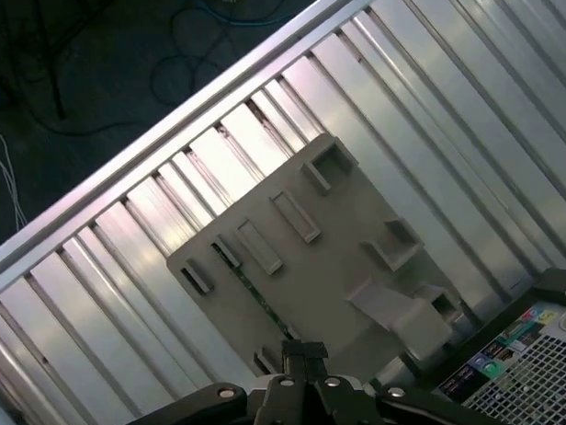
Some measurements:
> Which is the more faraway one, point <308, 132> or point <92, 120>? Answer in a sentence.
I think point <92, 120>.
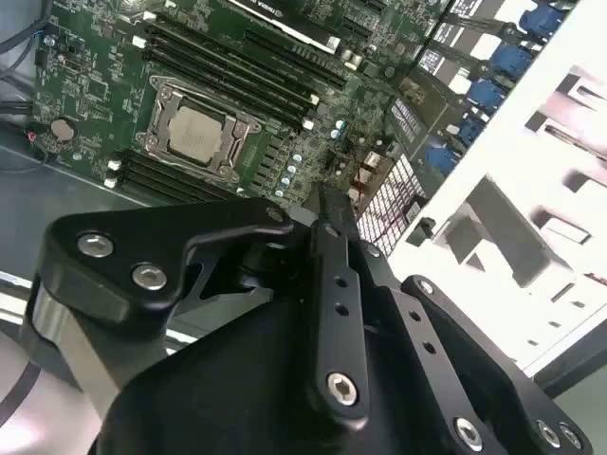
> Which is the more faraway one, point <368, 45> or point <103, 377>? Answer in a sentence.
I think point <368, 45>.
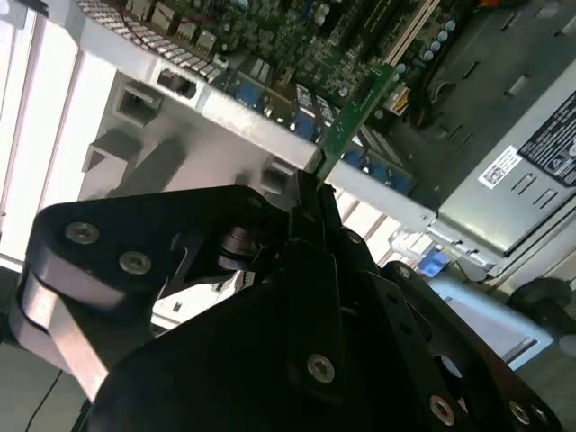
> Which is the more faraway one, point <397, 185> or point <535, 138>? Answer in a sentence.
I think point <397, 185>.
